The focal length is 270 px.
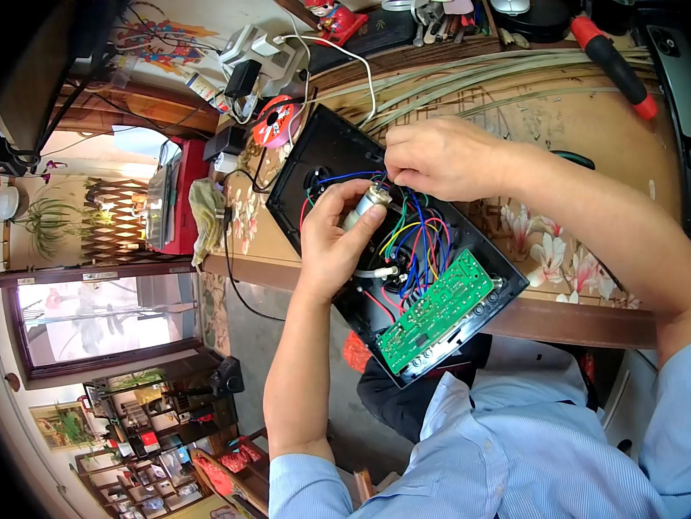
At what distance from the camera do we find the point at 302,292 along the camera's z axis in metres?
0.29

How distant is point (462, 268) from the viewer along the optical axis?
0.23 metres

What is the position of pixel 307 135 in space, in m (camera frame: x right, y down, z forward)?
(-0.062, -0.190, 0.376)

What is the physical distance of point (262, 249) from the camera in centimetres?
48.4

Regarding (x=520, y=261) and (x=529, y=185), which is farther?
(x=520, y=261)

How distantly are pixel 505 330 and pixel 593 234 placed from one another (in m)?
0.15

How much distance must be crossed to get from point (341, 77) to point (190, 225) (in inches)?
19.64

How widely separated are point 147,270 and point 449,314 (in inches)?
73.19

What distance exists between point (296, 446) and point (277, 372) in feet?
0.32

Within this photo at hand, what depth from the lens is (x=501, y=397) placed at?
30.7 centimetres

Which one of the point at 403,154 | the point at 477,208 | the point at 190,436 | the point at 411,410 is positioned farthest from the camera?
the point at 190,436

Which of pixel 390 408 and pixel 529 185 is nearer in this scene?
pixel 529 185

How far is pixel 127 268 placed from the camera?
148.7cm

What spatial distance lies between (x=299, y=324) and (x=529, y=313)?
0.26 meters

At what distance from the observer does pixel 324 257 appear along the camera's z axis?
268 millimetres

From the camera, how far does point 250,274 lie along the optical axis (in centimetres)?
50.6

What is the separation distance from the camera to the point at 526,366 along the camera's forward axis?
0.34m

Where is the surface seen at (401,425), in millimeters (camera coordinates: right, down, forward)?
(124, 397, 536)

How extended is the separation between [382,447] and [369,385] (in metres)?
0.81

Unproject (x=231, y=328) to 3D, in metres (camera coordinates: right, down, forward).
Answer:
(-0.908, 0.533, 1.905)

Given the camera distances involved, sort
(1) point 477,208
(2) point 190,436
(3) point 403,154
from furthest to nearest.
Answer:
(2) point 190,436, (1) point 477,208, (3) point 403,154

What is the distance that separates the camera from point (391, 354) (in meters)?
0.28
